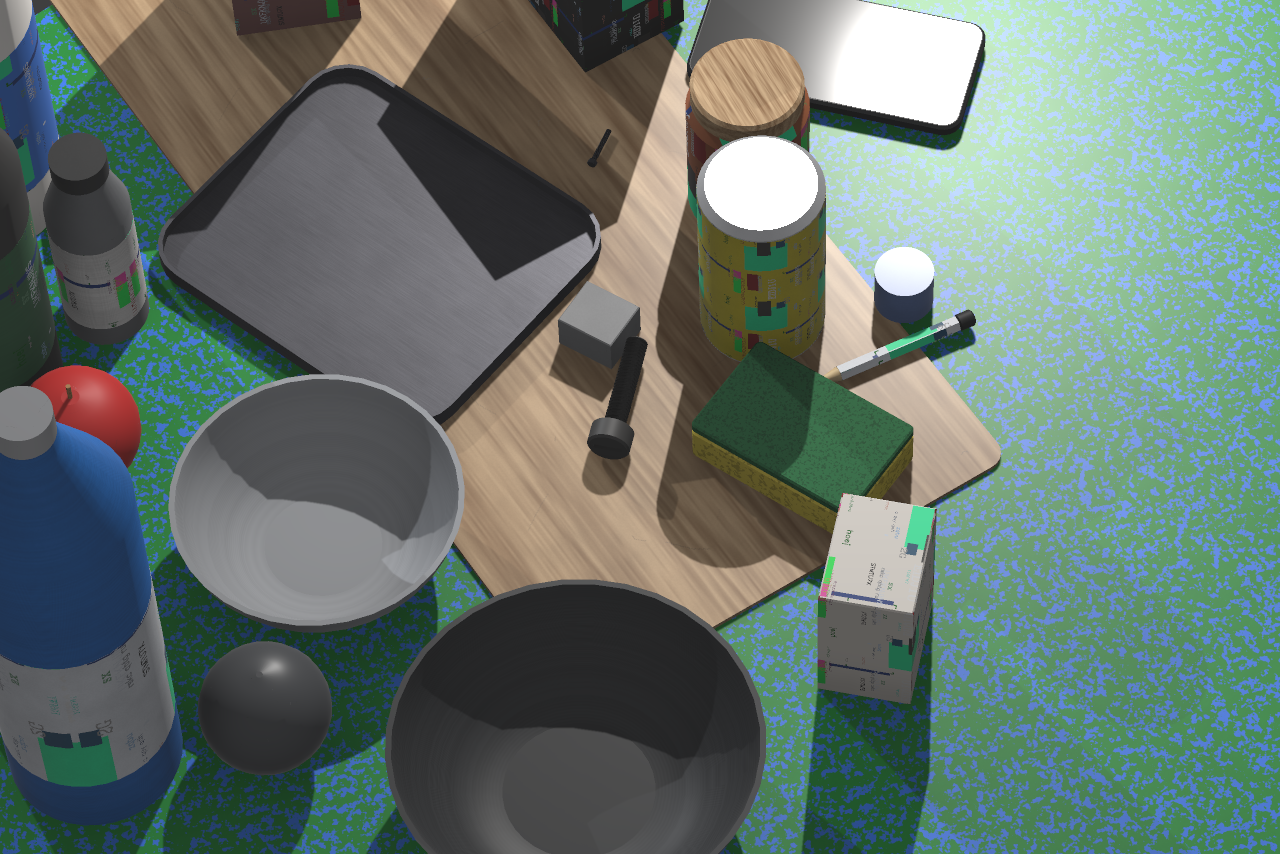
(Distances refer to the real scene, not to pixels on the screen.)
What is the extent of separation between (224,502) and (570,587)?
0.20 meters

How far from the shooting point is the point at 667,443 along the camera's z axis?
9.152ft

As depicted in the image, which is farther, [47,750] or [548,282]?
[548,282]

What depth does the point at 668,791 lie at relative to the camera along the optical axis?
267.3cm

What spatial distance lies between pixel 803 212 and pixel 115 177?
35.5 centimetres

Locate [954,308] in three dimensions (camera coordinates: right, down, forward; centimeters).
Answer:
(16.6, -6.3, 283.4)

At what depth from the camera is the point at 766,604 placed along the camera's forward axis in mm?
2739

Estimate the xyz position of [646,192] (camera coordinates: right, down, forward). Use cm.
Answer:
(0.3, -12.6, 287.6)

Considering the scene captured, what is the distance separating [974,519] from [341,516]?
0.33 m

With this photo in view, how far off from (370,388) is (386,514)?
66mm

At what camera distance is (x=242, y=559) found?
275.3 centimetres

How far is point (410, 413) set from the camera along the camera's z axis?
2753 mm

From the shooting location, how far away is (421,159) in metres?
2.89

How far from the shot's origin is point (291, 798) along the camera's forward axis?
2685mm

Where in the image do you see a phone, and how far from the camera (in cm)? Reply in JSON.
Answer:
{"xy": [861, 56], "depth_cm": 291.1}

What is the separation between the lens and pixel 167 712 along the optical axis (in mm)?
2648

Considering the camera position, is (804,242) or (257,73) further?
(257,73)

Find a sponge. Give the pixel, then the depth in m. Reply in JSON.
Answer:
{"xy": [800, 436], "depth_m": 2.755}

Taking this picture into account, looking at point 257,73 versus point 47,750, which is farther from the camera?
point 257,73
